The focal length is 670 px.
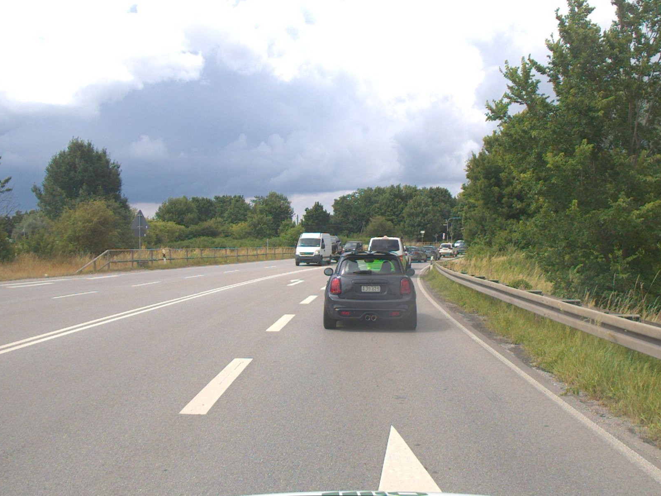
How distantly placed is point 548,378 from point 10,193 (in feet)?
134

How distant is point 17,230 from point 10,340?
3621cm

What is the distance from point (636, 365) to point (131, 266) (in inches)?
1398

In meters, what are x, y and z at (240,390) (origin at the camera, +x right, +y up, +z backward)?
(-0.96, -1.44, -7.10)

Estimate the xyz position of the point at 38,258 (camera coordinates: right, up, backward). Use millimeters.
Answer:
(-19370, -636, -44556)

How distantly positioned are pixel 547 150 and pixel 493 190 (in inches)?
1199

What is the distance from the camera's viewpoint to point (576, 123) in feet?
50.0

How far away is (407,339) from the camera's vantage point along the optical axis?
36.1 feet

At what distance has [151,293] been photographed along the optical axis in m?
21.5

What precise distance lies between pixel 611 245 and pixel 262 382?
1051 cm

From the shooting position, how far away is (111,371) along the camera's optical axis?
8108 mm

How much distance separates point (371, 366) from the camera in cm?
848

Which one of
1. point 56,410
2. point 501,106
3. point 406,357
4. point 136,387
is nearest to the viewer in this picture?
point 56,410

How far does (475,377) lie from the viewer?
25.6 feet

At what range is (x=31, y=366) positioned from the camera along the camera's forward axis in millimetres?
8334

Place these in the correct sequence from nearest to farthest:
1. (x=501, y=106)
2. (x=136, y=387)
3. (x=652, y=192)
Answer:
(x=136, y=387), (x=652, y=192), (x=501, y=106)

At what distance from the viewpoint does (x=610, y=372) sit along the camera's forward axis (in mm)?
6970

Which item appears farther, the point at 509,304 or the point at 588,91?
the point at 588,91

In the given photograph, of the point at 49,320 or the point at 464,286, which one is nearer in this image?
the point at 49,320

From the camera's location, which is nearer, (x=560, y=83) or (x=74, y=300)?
(x=560, y=83)

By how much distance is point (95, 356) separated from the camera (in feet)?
30.0

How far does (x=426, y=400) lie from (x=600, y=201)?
33.3ft

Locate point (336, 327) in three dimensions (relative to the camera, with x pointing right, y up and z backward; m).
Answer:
(0.10, -1.33, -11.81)
